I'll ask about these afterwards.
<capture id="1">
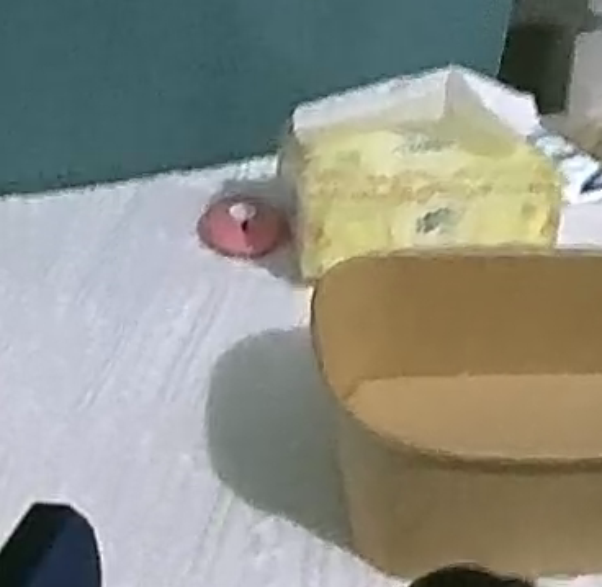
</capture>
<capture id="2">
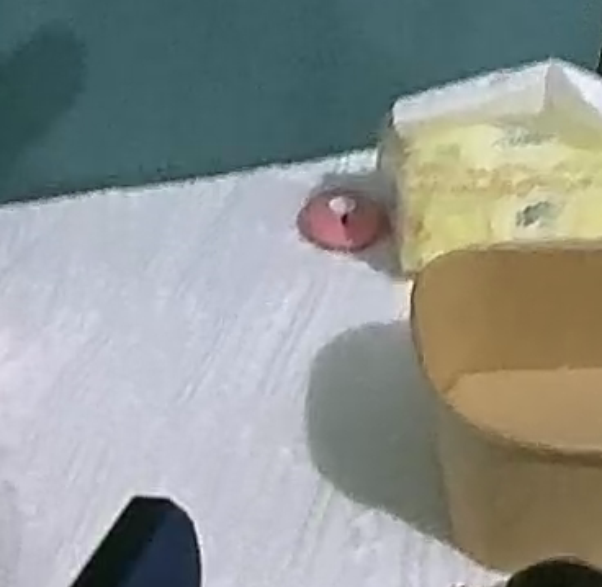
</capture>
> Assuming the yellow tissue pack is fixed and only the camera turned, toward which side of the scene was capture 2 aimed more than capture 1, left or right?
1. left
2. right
1
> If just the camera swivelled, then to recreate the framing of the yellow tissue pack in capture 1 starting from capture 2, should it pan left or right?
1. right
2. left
1
